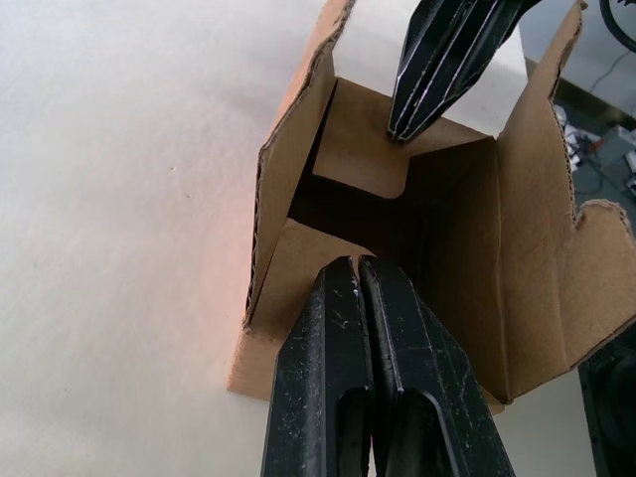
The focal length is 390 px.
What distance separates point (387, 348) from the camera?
Its depth is about 2.4in.
